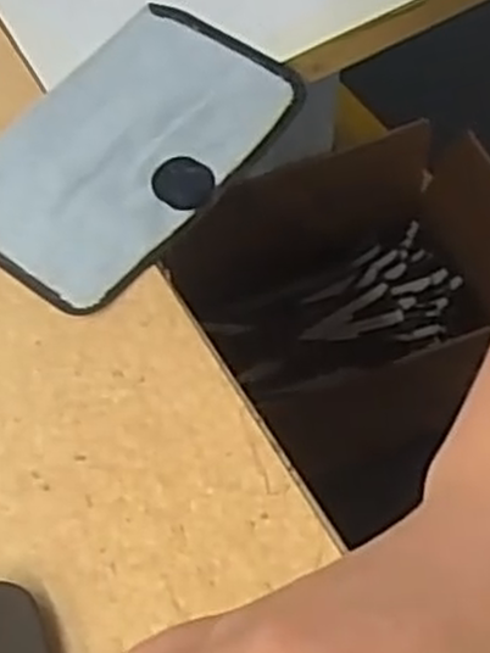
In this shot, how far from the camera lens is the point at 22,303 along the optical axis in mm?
523

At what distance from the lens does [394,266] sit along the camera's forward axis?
1.196 metres

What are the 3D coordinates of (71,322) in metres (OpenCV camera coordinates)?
(-0.098, -0.002, 0.517)

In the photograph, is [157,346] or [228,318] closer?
[157,346]

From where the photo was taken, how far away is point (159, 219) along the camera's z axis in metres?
0.551

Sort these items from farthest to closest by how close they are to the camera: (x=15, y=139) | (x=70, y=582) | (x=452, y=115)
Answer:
1. (x=452, y=115)
2. (x=15, y=139)
3. (x=70, y=582)

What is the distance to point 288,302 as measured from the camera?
118.0 centimetres

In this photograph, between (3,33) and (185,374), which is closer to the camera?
(185,374)

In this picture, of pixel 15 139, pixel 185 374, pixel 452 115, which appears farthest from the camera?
pixel 452 115

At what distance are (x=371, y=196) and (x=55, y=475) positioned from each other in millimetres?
770

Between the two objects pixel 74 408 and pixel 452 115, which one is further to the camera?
pixel 452 115

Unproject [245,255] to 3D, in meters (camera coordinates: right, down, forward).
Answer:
(0.000, -0.089, 1.156)

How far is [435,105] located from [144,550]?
786mm

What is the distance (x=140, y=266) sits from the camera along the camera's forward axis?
1.743 feet

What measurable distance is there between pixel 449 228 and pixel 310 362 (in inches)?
9.51

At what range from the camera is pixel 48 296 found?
52.4 cm

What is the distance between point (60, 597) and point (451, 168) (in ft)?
2.721

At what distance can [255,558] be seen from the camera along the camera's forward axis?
461 mm

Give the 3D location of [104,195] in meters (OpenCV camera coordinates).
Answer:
(-0.085, -0.080, 0.557)

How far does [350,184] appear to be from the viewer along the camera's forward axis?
1144 mm

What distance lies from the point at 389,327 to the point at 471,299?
109 mm

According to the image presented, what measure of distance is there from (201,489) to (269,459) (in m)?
0.038

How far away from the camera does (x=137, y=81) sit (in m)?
0.590
